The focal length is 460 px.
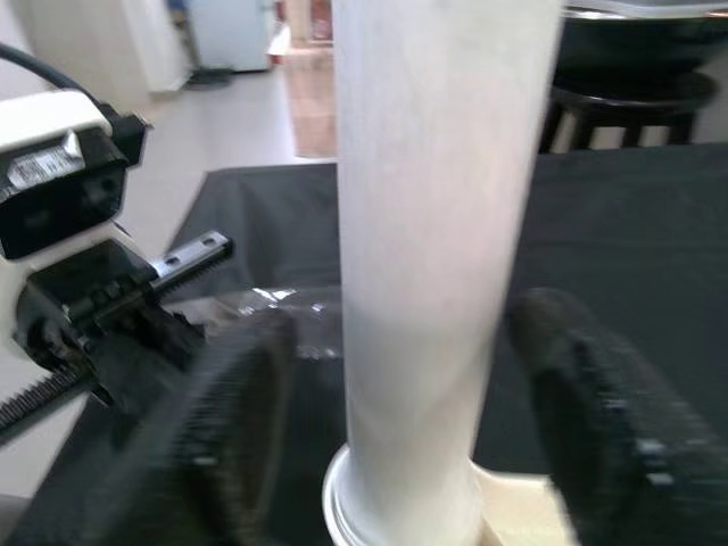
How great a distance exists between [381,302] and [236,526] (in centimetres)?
4.2

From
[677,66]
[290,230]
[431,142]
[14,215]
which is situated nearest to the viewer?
[431,142]

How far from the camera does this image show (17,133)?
0.444ft

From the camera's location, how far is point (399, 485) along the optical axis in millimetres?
117

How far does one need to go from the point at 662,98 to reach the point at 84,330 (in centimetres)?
101.5

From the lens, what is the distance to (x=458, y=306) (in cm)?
8.3

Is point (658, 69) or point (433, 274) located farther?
point (658, 69)

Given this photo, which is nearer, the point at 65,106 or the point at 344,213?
the point at 344,213

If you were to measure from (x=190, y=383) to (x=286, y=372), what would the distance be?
0.025 meters

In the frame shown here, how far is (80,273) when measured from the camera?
172 millimetres

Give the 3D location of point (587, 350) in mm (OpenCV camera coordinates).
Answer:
(35, 13, 71)

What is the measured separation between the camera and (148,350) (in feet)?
0.577

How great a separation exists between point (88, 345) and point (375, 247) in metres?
0.136

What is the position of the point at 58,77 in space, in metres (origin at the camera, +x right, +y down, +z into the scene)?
(-0.109, -0.067, 0.163)

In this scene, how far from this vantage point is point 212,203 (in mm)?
462

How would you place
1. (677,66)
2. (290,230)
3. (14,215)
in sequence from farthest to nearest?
(677,66)
(290,230)
(14,215)

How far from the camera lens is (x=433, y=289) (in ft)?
0.267

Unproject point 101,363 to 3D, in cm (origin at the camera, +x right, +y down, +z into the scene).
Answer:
(-9.4, 3.4, 16.4)

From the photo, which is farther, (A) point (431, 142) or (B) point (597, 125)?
(B) point (597, 125)

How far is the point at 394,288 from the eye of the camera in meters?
0.083

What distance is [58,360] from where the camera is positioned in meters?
0.184

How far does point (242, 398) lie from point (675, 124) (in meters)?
1.067

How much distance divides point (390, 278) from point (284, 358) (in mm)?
28
